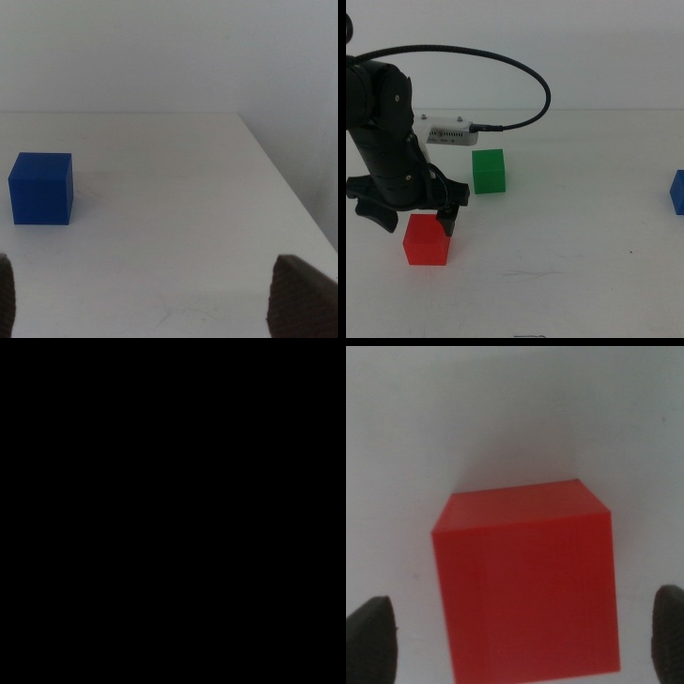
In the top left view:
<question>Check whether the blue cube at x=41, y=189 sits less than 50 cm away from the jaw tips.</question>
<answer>yes</answer>
